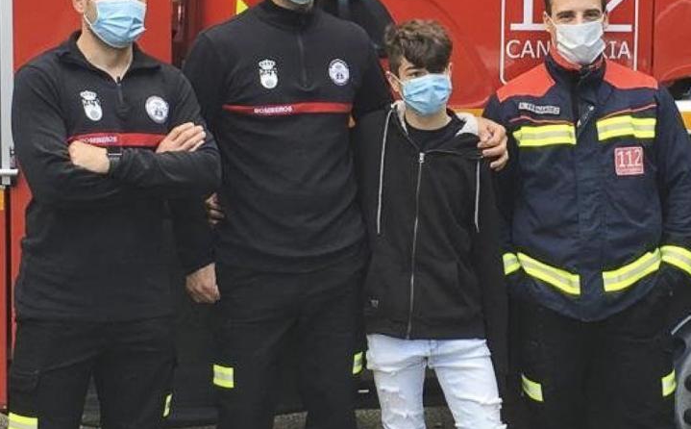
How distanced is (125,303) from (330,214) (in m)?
0.60

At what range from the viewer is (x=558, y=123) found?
3641mm

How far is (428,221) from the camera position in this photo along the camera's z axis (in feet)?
11.6

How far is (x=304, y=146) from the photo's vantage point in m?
3.50

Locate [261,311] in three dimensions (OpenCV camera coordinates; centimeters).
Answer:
(-23, 26, 351)

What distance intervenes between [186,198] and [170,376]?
0.51m

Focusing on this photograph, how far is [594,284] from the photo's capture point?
11.9 feet

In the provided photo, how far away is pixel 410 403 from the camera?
3.62 metres

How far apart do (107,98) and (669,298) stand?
66.5 inches

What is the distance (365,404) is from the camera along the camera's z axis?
155 inches

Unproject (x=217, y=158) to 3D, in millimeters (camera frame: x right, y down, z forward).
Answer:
(-324, -142, 3306)

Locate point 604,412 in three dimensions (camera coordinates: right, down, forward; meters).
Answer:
(0.81, 0.62, 3.95)

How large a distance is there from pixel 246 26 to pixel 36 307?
0.93 metres

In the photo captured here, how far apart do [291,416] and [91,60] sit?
2997 millimetres

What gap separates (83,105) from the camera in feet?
10.7

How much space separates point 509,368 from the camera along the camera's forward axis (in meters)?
3.88

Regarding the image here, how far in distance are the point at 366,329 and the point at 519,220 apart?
56 cm

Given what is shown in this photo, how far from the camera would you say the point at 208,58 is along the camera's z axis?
11.4 feet
